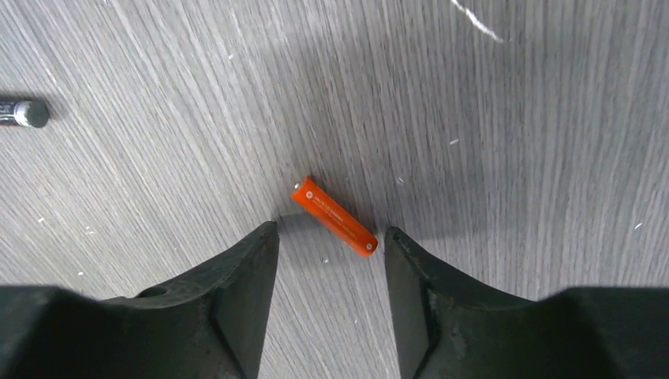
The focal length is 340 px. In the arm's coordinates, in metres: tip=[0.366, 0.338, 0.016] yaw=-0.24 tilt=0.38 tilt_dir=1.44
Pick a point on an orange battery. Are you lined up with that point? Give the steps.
Orange battery: pixel (310, 197)
Spot straight below the gripper: (329, 229)
Error right in the picture ≈ -0.008 m
Error up in the picture ≈ 0.019 m
Picture right, in the arm's axes = (cos(yaw), sin(yaw)) = (cos(-0.24), sin(-0.24)) = (0.971, -0.238)
Picture up, in the arm's axes = (-sin(yaw), cos(yaw)) = (0.238, 0.971)
Move = error right · picture right + error up · picture up = -0.008 · (0.971, -0.238) + 0.019 · (0.238, 0.971) = (-0.003, 0.020) m
New position = tip + move = (0.366, 0.338) + (-0.003, 0.020) = (0.363, 0.358) m
Length of the move = √((-0.003)² + 0.020²) = 0.02022 m
Lined up (within 0.02 m)? 0.02022 ≥ 0.02, so no
